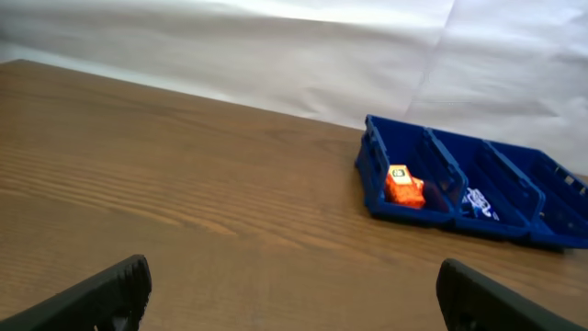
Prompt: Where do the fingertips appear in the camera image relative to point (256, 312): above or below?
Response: In the camera image, the fingertips are above point (256, 312).

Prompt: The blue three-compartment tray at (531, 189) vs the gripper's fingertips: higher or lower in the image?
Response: In the image, the blue three-compartment tray at (531, 189) appears higher than the gripper's fingertips.

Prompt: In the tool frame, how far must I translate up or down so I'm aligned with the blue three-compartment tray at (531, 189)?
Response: Go 11.6 cm down.

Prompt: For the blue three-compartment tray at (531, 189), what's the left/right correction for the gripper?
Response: For the blue three-compartment tray: 28.8 cm right.

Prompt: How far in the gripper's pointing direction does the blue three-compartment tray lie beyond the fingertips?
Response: Close to 26.4 cm.

